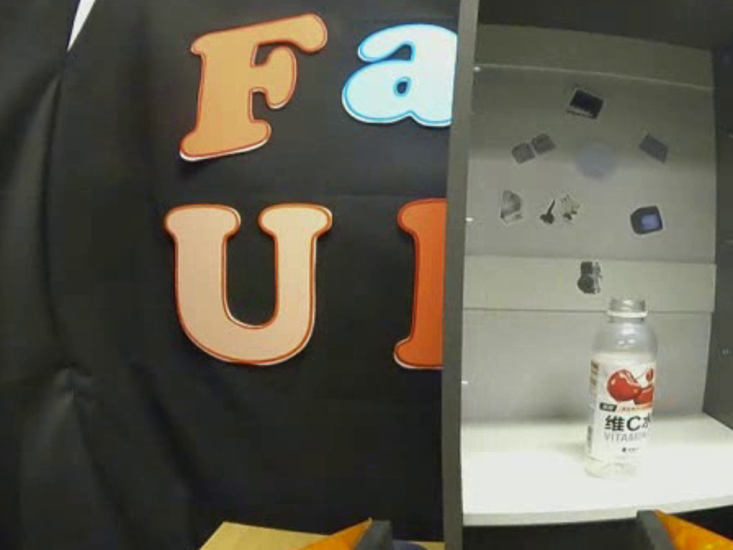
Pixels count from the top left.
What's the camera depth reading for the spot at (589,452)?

46.1 centimeters

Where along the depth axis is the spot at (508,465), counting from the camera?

50.4 centimeters

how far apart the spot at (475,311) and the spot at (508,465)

24.4 centimeters

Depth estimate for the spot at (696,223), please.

61.7 centimeters

